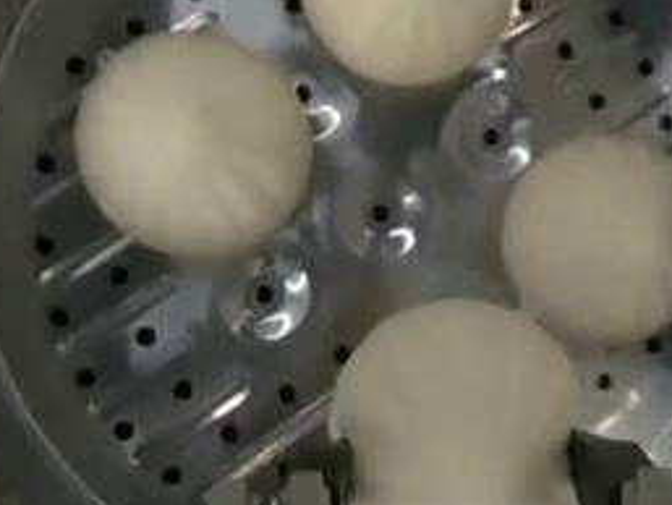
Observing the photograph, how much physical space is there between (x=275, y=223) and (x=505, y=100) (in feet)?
0.331

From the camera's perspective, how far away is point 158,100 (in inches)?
10.51

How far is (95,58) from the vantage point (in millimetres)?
313

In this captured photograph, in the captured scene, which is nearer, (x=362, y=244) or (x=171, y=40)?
(x=171, y=40)

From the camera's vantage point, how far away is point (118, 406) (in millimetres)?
313

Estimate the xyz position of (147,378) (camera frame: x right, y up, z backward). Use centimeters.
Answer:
(-6.6, -4.5, -31.4)

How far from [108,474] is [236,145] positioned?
0.128m

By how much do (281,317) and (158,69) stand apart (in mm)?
97

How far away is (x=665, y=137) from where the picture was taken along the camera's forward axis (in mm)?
316

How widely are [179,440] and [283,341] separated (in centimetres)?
5.1

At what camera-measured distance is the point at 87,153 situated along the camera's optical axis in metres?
0.279

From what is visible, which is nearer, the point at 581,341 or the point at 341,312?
the point at 581,341

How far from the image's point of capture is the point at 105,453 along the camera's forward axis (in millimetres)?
311

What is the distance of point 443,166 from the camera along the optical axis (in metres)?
0.318

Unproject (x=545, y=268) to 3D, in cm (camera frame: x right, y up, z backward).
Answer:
(7.0, -0.5, -28.1)

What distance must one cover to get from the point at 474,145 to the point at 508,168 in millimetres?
15

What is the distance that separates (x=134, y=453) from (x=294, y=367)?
0.209ft

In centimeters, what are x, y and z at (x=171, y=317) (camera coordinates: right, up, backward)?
(-5.8, -2.3, -31.4)

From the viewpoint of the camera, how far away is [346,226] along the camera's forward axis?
317mm

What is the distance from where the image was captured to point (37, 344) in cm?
31.0
